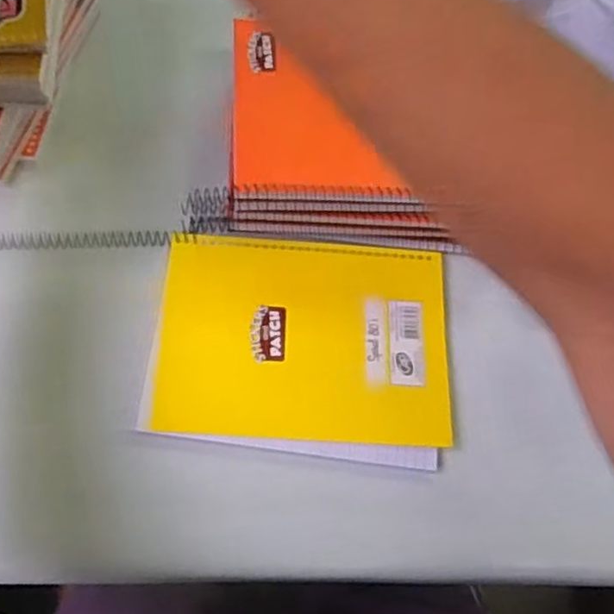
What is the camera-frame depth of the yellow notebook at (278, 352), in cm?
44.8
